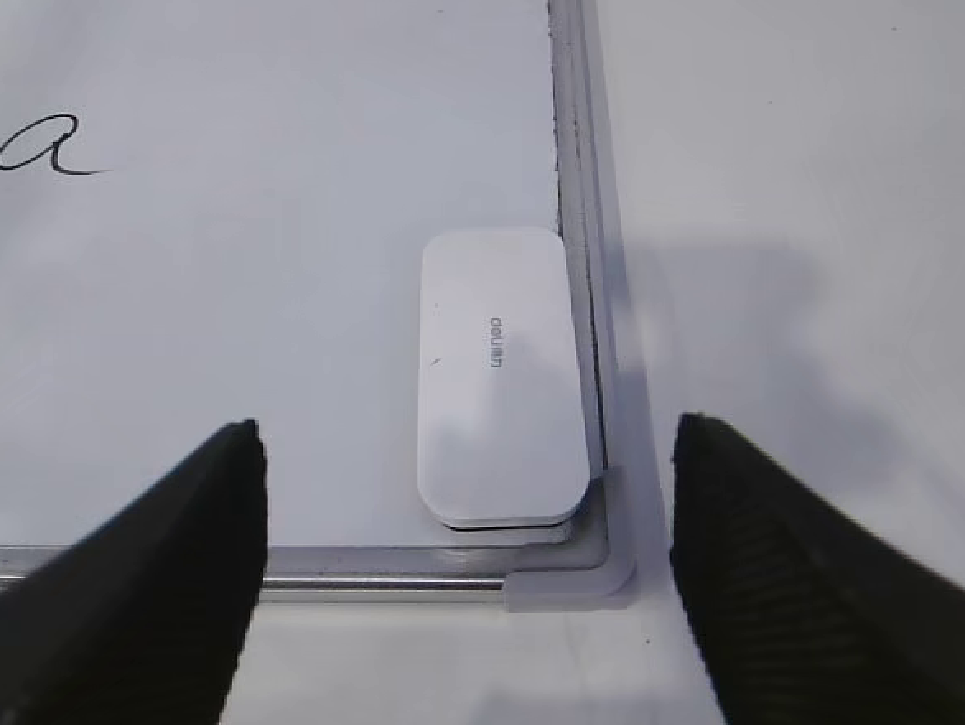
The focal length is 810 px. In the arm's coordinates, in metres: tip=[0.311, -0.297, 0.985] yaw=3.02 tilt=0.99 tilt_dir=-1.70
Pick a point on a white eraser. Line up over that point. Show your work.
White eraser: at (504, 462)
Going straight down, the gripper lands at: (450, 668)
Offset right in the image ≈ 0.019 m
Offset up in the image ≈ 0.064 m
Image right, in the arm's axes = (cos(yaw), sin(yaw)) = (cos(3.02), sin(3.02)) = (-0.993, 0.121)
Image up, in the arm's axes = (-sin(yaw), cos(yaw)) = (-0.121, -0.993)
Move = offset right × image right + offset up × image up = 0.019 × (-0.993, 0.121) + 0.064 × (-0.121, -0.993) = (-0.027, -0.061) m
Goal = tip + move = (0.311, -0.297) + (-0.027, -0.061) = (0.284, -0.358) m
Distance to move = √((-0.027)² + (-0.061)²) = 0.067 m
Already lined up (within 0.02 m)? 0.067 ≥ 0.02, so no
